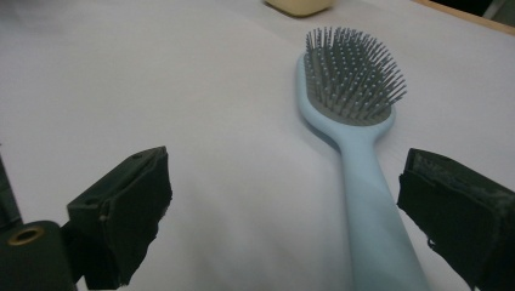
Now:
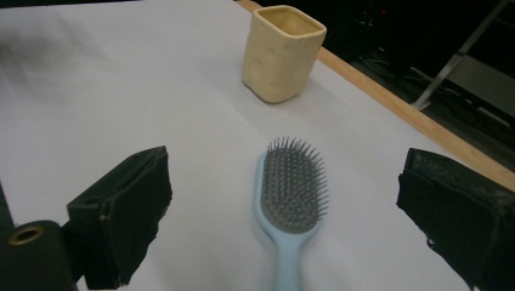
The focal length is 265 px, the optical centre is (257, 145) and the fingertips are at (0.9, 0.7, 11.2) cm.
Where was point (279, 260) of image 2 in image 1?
[347, 159]
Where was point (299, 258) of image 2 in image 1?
[376, 153]
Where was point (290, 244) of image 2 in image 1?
[360, 137]
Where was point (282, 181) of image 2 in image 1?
[333, 70]
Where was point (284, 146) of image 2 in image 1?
[328, 36]
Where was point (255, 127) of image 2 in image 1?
[286, 38]
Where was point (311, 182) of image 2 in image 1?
[373, 67]
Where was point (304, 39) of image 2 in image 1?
out of view
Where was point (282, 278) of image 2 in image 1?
[357, 176]
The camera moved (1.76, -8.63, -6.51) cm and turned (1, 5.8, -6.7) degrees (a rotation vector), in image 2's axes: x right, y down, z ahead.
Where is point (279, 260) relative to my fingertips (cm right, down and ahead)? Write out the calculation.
Same point in image 1: (347, 159)
Lens distortion: small
Without the rotation = (347, 159) rotated by (-1, -5.8, 6.7) degrees = (316, 172)
Disparity in y = 172 − 260 = -88 px
Pixels from centre = 172 − 145 = 27 px
Depth = (focal length × move down − pixels from centre × move ahead) ÷ disparity = (265 × (-8.63) − 27 × (-6.51)) ÷ (-88) = (-2286.95 − (-175.77)) ÷ (-88) = -2111.18 ÷ (-88) = 24.0 cm
Right of the camera ≈ 2.1 cm
Down from the camera ≈ 10.6 cm
From the fingertips = (right, down, depth) − fingertips = (2.1, 10.6, 24.0) − (0.9, 0.7, 11.2) = (1.2, 9.9, 12.8) cm
Between the fingers? no
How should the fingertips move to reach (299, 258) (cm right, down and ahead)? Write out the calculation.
Same point in image 1: (376, 153)
Lens distortion: small
Without the rotation = (376, 153) rotated by (-1, -5.8, 6.7) degrees = (343, 169)
Disparity in y = 169 − 258 = -89 px
Pixels from centre = 169 − 145 = 24 px
Depth = (focal length × move down − pixels from centre × move ahead) ÷ disparity = (265 × (-8.63) − 24 × (-6.51)) ÷ (-89) = (-2286.95 − (-156.24)) ÷ (-89) = -2130.71 ÷ (-89) = 23.9 cm
Right of the camera = (x − centre x) × depth ÷ focal length = (299 − 257) × 23.9 ÷ 265 = 3.8 cm
Down from the camera = (y − centre y) × depth ÷ focal length = (258 − 145) × 23.9 ÷ 265 = 10.2 cm
From the fingertips = (right, down, depth) − fingertips = (3.8, 10.2, 23.9) − (0.9, 0.7, 11.2) = (2.9, 9.5, 12.7) cm
Between the fingers? no
